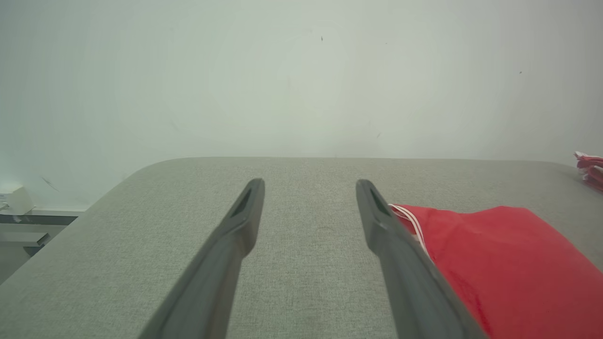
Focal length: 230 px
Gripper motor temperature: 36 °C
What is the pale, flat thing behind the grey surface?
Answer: A wall
Pick the nearer of the spot at pixel 536,238 and the spot at pixel 210,122. Reply in plain English.
Answer: The spot at pixel 536,238 is the nearer one.
Which is the more faraway one, the point at pixel 508,263 or the spot at pixel 206,66? Reply in plain English.
Answer: the spot at pixel 206,66
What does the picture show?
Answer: A gripper's two fingers are held over a grey tabletop with a red cloth item on it, in front of a pale wall.
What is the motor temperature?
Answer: The gripper motor temperature is 36 °C.
Is the spot at pixel 229,126 less than 1100 mm away from where the picture was taken? Answer yes or no.
Answer: Yes
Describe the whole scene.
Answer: A plain grey surface with rounded far corners stretches out in front of a pale wall. Two dark gripper fingers reach in from the bottom, and red fabric with white cord lies on the right. Another bit of red and white material is partly visible at the right edge.
